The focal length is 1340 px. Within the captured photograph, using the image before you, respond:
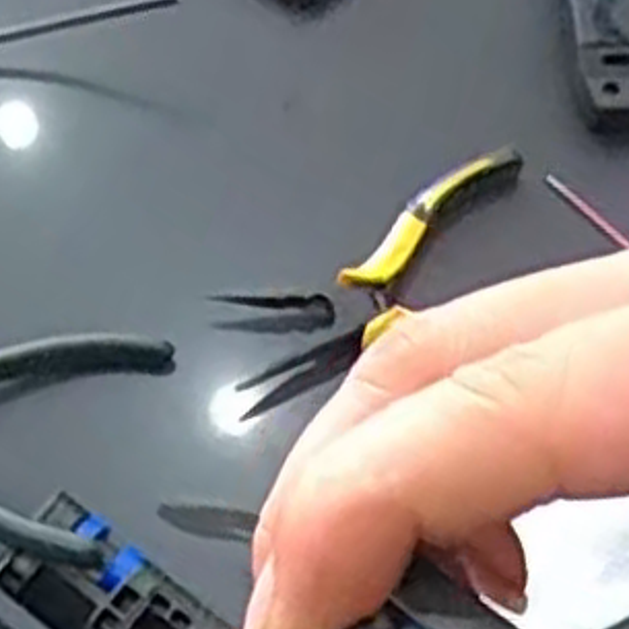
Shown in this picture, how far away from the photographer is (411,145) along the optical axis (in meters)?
0.615

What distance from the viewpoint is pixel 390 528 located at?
151 millimetres

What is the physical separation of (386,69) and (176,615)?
27.6 centimetres

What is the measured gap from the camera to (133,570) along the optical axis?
0.473 meters

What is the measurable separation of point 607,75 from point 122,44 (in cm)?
22.2

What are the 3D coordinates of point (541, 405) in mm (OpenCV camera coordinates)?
(26, 10, 152)

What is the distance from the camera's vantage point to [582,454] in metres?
0.153

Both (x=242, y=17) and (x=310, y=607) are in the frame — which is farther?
(x=242, y=17)

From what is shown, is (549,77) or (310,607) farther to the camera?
(549,77)

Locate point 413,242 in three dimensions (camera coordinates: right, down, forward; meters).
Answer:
(0.041, -0.030, 0.552)

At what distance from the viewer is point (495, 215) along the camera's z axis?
57.2 cm

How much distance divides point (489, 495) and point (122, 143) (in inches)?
19.95

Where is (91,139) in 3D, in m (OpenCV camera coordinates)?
(-0.106, -0.083, 0.635)

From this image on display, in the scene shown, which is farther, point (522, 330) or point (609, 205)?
point (609, 205)

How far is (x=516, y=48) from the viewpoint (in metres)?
0.608

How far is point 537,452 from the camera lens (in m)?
0.152

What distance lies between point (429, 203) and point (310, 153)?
0.087 m

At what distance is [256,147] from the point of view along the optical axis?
63.1 cm

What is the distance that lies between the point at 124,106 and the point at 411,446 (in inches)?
19.72

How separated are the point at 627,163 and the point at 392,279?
130 mm

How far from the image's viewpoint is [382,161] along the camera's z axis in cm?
62.1
